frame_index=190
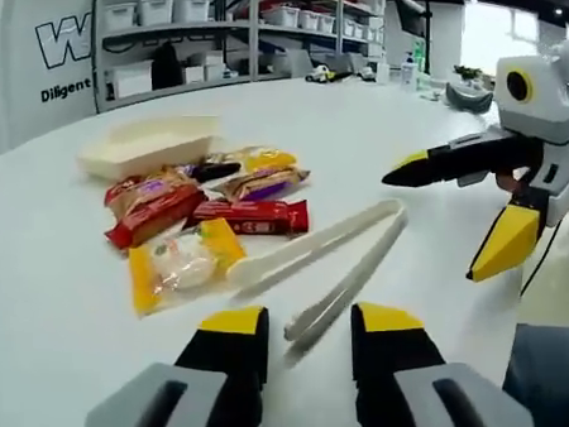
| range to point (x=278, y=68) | 2.53 metres |
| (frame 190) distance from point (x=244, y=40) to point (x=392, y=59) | 2.88 metres |
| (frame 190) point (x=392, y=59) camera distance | 3.93 metres |
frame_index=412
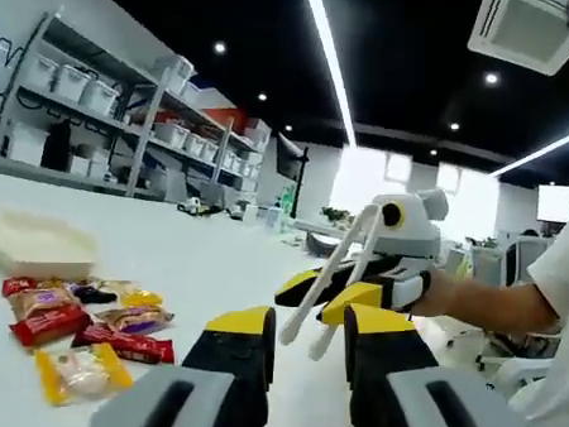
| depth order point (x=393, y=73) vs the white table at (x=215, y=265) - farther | point (x=393, y=73) |
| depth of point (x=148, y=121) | 2.25 metres |
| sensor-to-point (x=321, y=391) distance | 0.21 metres |
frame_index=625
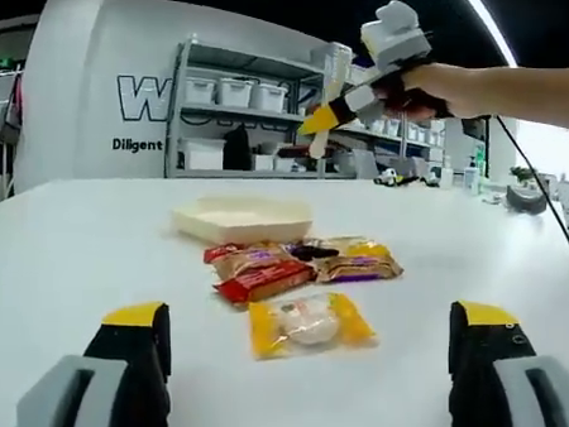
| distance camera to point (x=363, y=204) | 0.72 metres |
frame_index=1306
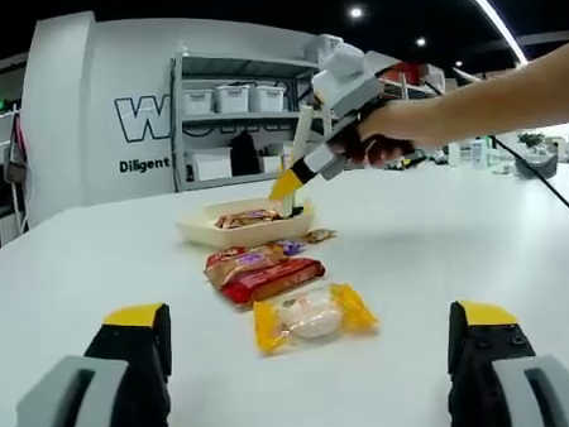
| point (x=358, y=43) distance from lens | 3.48 metres |
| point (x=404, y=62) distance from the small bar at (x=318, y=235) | 4.78 metres |
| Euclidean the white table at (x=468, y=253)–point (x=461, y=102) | 0.16 metres |
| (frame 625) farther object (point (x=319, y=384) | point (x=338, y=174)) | point (x=338, y=174) |
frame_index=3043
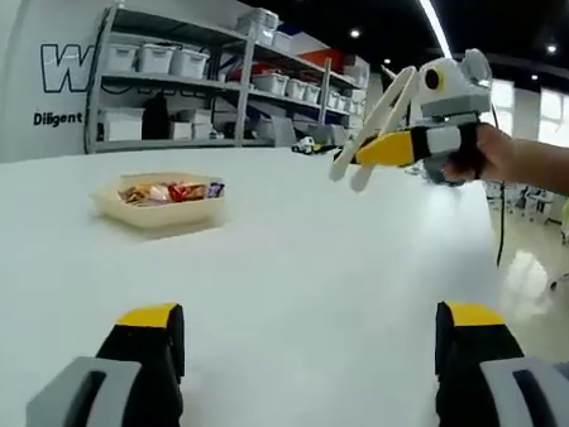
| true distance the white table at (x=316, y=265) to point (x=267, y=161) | 0.77 metres |
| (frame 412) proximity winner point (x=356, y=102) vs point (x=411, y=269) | point (x=411, y=269) |
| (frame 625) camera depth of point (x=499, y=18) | 1.72 metres |
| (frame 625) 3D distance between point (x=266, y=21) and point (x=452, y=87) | 3.40 metres |
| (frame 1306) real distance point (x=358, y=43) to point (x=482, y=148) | 3.44 metres |
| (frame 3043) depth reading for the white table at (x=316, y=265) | 0.26 metres |
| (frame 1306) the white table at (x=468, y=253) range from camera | 0.23 metres |
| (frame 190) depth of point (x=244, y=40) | 2.57 metres |
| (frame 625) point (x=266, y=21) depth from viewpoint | 2.73 metres |
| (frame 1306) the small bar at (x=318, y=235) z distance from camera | 0.35 metres |
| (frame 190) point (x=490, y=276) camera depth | 0.11 metres |
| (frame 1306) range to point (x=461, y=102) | 0.22 metres |
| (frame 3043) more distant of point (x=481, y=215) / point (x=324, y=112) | point (x=324, y=112) |
